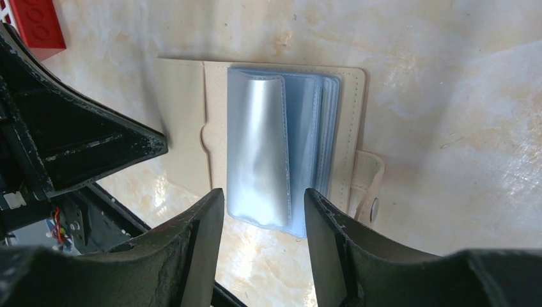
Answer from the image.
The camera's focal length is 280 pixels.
(1) Depth estimate for the surface at (74, 235), please. Answer in cm. No need to be exact. Don't use digits.
Solution: Forty centimetres
(2) Taking the surface at (388, 93) as the closer one, how much farther is the blue sleeves at (268, 141) (cm)? No need to be exact. Don't use digits.
Solution: Two centimetres
(3) How far would I have to move to get from the red block at (32, 25) to the blue sleeves at (268, 141) in a straight line (cm)? No need to be exact. Don't use digits.
Solution: Twenty-eight centimetres
(4) Can you tell me whether the surface at (82, 106) or the red block at (32, 25) is closer to the camera?
Solution: The surface at (82, 106)
(5) Which object, the surface at (445, 184) or the surface at (114, 19), has more distance to the camera?
Solution: The surface at (114, 19)
(6) From this vantage point, how far off is the surface at (316, 195) (cm)? No need to be exact. Don't use digits.
Solution: Thirteen centimetres
